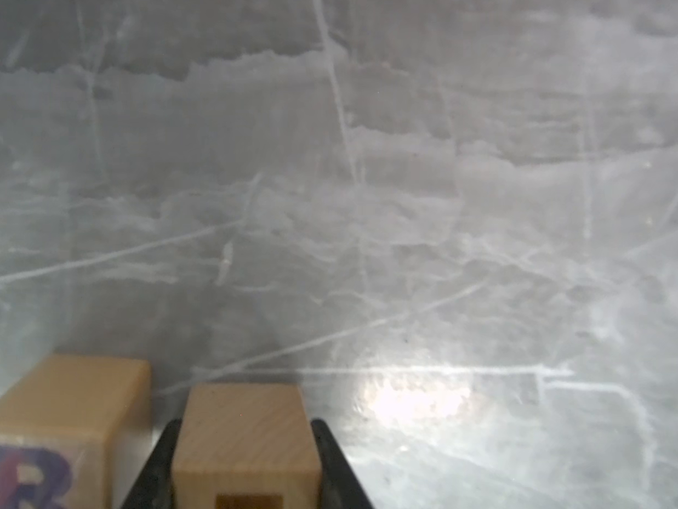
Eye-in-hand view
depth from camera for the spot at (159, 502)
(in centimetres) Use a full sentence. The depth at the spot at (159, 502) is 6.5cm.
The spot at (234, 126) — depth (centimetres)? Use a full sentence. In camera coordinates, the spot at (234, 126) has a depth of 8.3cm.
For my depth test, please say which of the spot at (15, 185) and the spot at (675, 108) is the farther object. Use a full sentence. Comparing the spot at (15, 185) with the spot at (675, 108), the object at greater depth is the spot at (675, 108).
